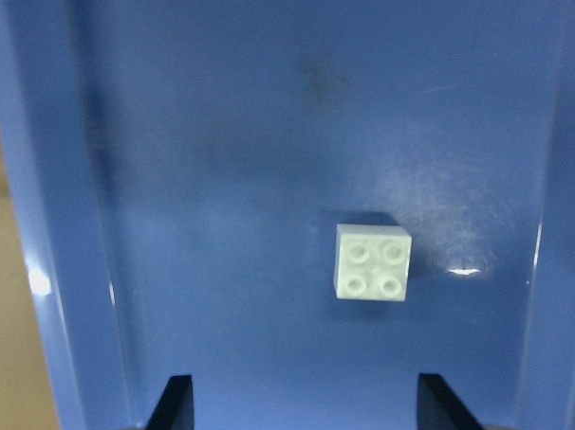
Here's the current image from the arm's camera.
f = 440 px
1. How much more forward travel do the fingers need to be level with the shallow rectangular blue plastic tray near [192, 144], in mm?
67mm.
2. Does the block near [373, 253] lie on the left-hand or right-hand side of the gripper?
Right.
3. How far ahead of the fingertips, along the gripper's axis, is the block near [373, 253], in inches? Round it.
2in.
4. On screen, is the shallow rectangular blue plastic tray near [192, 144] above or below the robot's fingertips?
Above.
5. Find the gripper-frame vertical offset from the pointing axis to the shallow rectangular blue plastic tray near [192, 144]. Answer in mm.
Up 92mm.
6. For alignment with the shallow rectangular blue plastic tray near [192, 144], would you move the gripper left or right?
Left.
